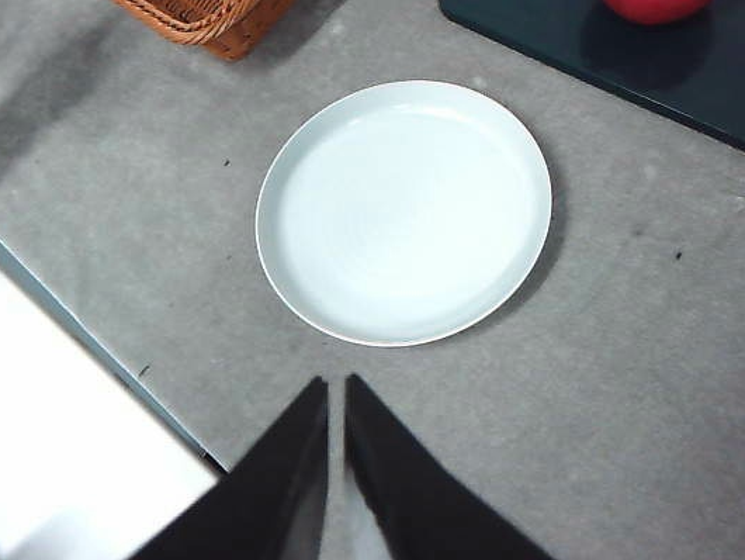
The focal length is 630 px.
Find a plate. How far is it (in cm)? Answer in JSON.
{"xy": [404, 203], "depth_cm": 41.0}
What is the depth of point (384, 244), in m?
0.401
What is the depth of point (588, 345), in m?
0.348
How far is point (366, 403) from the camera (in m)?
0.108
